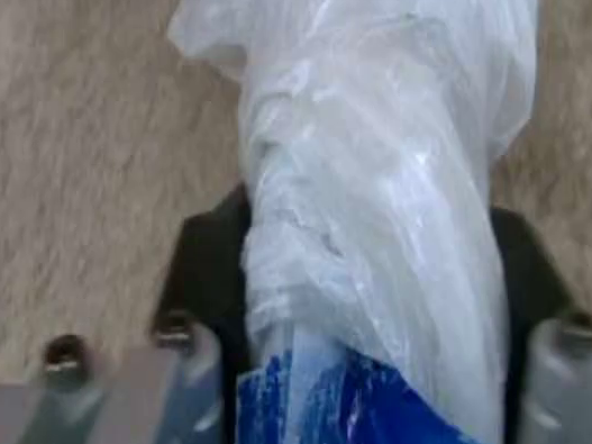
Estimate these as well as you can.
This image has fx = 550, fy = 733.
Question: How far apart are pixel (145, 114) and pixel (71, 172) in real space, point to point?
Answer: About 0.9 inches

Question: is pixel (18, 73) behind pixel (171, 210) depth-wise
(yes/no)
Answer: Yes

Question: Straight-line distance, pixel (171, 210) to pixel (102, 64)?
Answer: About 1.7 inches

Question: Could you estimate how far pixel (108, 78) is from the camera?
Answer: About 5.8 inches

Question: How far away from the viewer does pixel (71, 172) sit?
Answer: About 5.7 inches

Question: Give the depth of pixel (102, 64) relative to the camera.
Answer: About 5.9 inches

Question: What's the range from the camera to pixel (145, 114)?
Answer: About 5.5 inches

